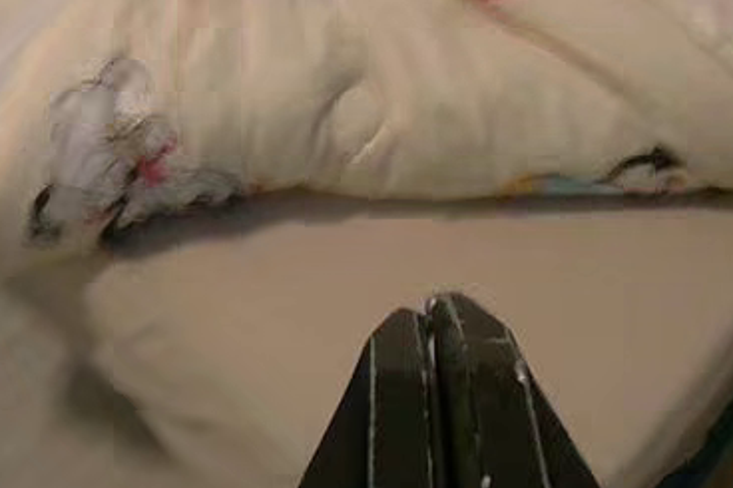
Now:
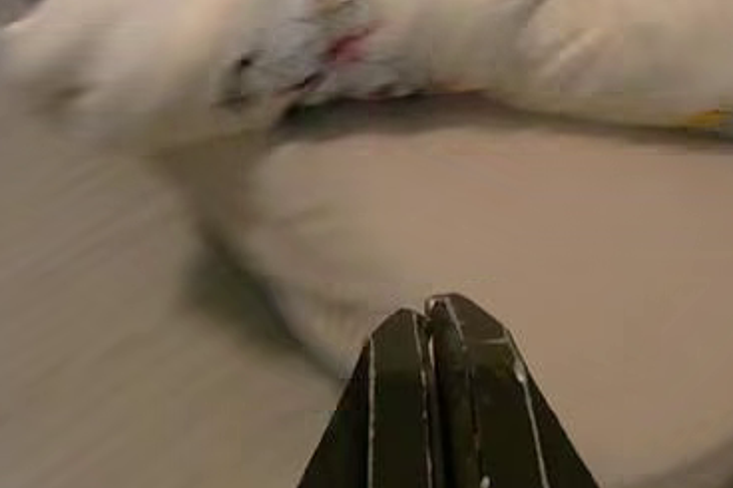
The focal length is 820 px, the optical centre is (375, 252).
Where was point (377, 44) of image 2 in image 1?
[177, 162]
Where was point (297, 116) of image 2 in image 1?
[115, 238]
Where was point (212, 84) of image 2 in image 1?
[21, 218]
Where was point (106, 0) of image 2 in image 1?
out of view
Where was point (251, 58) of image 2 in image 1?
[48, 194]
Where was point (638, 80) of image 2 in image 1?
[448, 159]
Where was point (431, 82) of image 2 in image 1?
[244, 186]
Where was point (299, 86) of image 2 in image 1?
[107, 212]
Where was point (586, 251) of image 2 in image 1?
hidden
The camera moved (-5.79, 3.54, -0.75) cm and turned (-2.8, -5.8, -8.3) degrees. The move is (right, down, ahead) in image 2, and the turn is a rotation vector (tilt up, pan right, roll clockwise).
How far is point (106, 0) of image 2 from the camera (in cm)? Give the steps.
Match in image 1: out of view, so can't triangulate
Estimated depth ≈ 55.1 cm
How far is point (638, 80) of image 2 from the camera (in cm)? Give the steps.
Match in image 1: (448, 159)
Lens distortion: small
Corrected for the turn = (448, 159) rotated by (2.8, 5.8, 8.3) degrees = (549, 134)
Shift in x = 549 - 638 = -89 px
Pixels from centre = 549 - 375 = 174 px
Depth = (focal length * move right - pixels from centre * move ahead) / shift = (820 * (-5.79) - 174 * (-0.75)) / (-89) = (-4747.8 - (-130.5)) / (-89) = -4617.3 / (-89) = 51.9 cm
